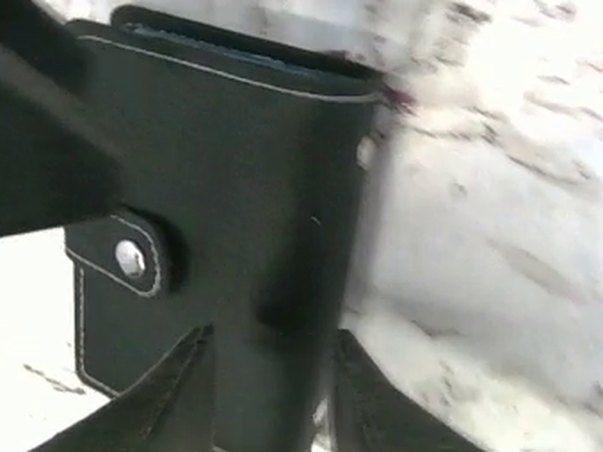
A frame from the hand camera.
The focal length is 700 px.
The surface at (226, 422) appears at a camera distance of 178 mm.
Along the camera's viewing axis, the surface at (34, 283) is 234 mm out.
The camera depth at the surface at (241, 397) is 173 mm.
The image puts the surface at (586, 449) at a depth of 156 mm.
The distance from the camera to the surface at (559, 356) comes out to 152 mm.
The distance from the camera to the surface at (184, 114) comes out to 151 mm.
